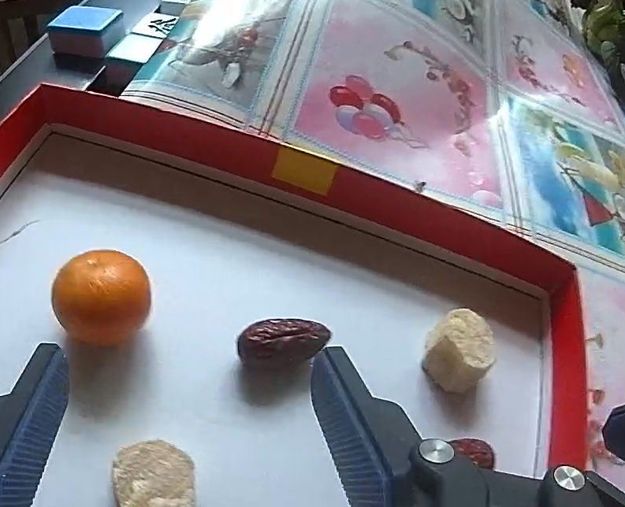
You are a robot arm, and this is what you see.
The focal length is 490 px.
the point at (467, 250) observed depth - 8 in.
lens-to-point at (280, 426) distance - 6 in.
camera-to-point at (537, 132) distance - 12 in.
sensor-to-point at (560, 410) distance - 7 in.
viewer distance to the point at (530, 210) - 10 in.
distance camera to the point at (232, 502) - 5 in.
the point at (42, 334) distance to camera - 6 in.
